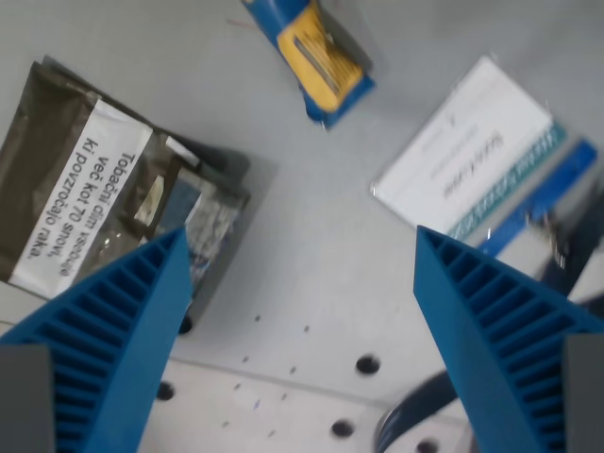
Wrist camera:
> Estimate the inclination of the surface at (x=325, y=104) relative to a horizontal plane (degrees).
About 21°
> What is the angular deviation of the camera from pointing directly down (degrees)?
About 23°
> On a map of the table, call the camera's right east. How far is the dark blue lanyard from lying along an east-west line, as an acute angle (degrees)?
About 53°
